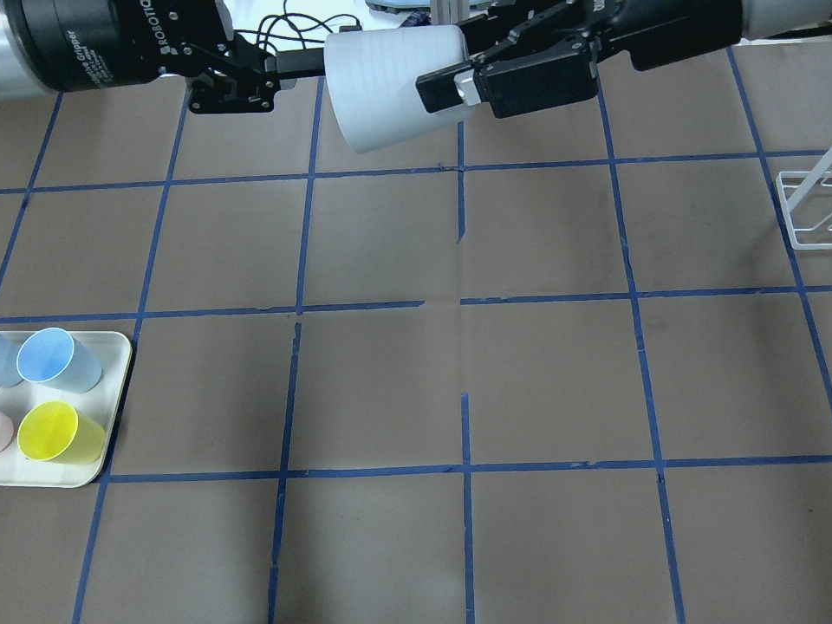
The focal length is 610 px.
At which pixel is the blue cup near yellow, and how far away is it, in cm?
(48, 354), 83.8 cm
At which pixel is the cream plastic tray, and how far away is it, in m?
(3, 409), 0.851 m
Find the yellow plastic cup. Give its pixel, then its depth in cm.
(51, 431), 80.0 cm
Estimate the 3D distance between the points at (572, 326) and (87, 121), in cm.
91.6
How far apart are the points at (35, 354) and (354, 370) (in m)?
0.429
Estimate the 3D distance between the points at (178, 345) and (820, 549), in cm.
88.2
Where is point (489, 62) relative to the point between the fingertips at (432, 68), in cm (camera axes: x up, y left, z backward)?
-1.9, -3.3, 5.3
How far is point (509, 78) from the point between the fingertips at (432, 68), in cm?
9.0
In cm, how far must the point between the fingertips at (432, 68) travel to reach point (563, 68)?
11.2
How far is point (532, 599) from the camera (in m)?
0.716
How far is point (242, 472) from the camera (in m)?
0.799
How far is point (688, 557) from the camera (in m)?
0.727
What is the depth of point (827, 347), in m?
0.829
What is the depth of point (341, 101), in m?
0.371
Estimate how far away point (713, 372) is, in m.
0.821
